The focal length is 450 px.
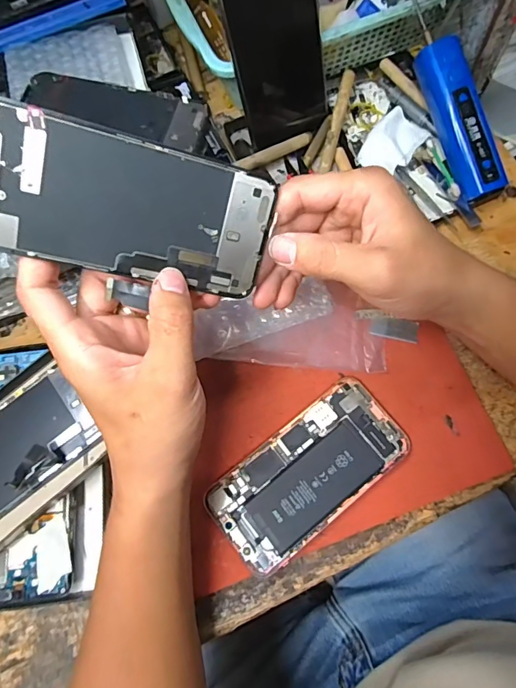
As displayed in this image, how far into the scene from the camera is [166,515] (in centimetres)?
25.6

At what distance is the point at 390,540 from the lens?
1.062ft

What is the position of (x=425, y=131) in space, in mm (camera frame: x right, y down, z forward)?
(155, -195, 403)

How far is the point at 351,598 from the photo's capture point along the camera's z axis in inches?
18.31

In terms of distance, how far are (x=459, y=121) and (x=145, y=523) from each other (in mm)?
375

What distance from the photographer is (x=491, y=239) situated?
1.252 feet

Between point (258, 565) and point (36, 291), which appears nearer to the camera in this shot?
point (36, 291)

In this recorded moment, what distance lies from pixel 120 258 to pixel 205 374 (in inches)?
5.63

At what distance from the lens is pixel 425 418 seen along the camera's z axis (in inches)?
13.38

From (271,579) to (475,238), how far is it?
0.32 m

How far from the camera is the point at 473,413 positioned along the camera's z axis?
0.34 m

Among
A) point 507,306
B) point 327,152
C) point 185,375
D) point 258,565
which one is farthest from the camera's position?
point 327,152

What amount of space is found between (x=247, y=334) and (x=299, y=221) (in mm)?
118

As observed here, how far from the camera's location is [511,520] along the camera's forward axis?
18.93 inches

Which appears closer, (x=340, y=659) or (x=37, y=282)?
(x=37, y=282)

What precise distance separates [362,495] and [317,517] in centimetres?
3.6

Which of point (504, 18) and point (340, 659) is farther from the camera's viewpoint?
point (340, 659)

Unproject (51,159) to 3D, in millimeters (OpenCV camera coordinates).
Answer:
(-99, -89, 220)

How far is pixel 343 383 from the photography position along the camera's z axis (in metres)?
0.35

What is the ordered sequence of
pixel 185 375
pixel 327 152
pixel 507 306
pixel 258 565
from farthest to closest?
pixel 327 152 → pixel 258 565 → pixel 507 306 → pixel 185 375

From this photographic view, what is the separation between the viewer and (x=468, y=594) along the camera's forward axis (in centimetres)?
43.5

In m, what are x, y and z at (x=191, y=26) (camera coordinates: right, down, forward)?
(-0.056, -0.268, 0.376)

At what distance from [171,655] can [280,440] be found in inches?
5.73
